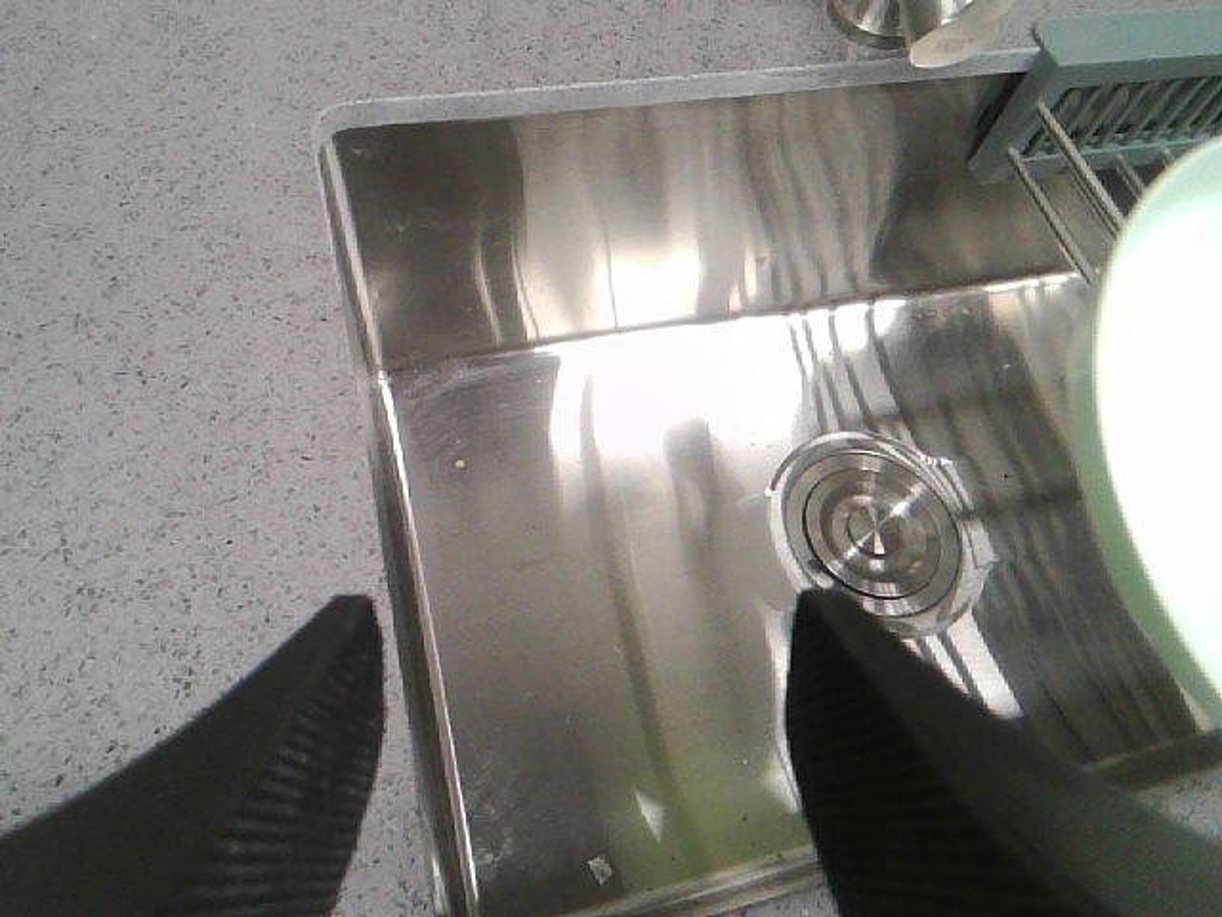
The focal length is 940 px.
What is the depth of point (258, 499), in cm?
31.6
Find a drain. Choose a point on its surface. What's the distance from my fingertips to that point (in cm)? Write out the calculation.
Where the fingertips would meet: at (587, 650), depth ≈ 12.0 cm
Drain: at (871, 520), depth ≈ 59.0 cm
Ahead = object depth - fingertip depth = 59.0 - 12.0 = 47.0 cm
Right of the fingertips ≈ 17.9 cm
Down from the fingertips ≈ 3.6 cm
Straight-line distance = √(ahead² + right² + down²) = √(47.0² + 17.9² + 3.6²) = 50.4 cm
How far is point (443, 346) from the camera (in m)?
0.58
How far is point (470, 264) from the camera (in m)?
0.52
